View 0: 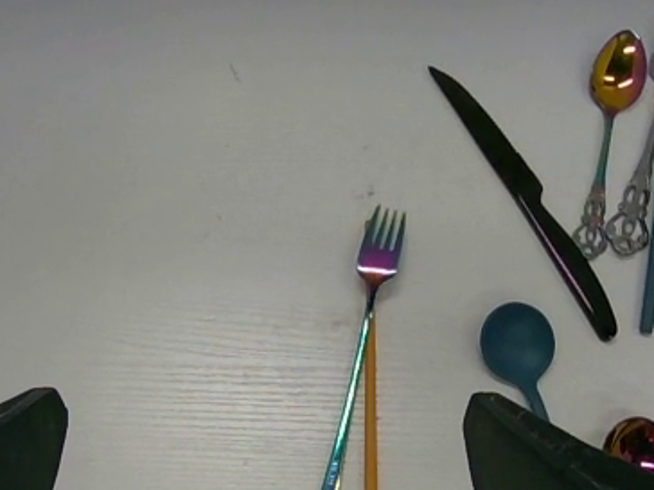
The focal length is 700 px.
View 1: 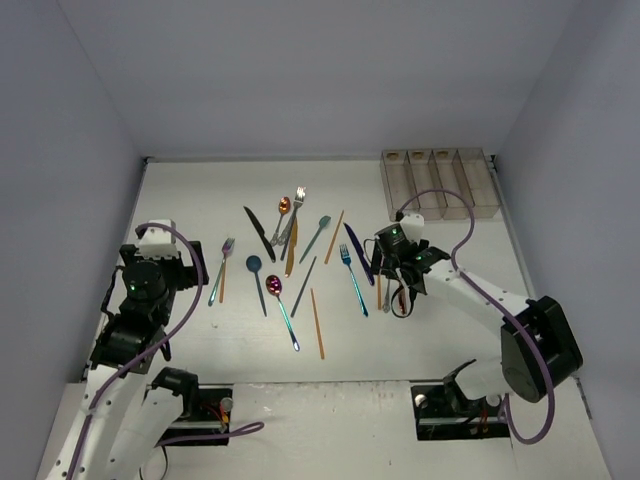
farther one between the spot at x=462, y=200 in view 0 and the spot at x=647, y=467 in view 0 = The spot at x=462, y=200 in view 0
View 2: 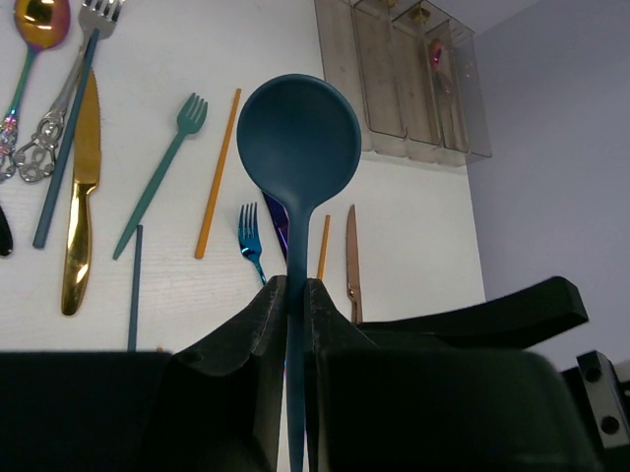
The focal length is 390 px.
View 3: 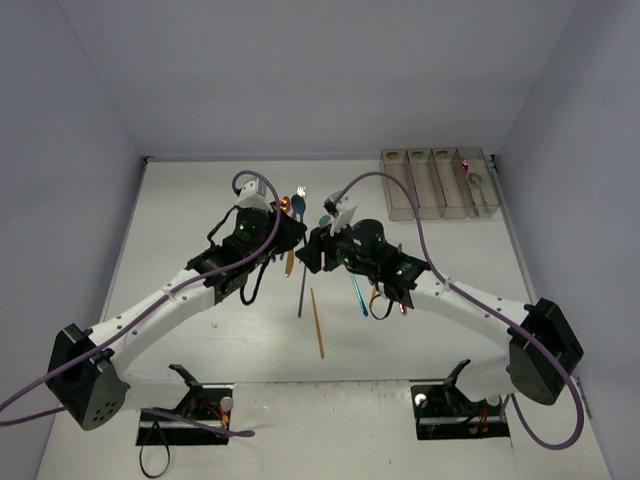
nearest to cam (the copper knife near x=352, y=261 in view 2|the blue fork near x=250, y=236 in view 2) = The blue fork
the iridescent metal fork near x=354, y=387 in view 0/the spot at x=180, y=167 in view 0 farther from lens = The spot at x=180, y=167 in view 0
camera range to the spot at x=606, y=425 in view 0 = 37.6 centimetres
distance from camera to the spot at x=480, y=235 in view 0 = 43.2 centimetres
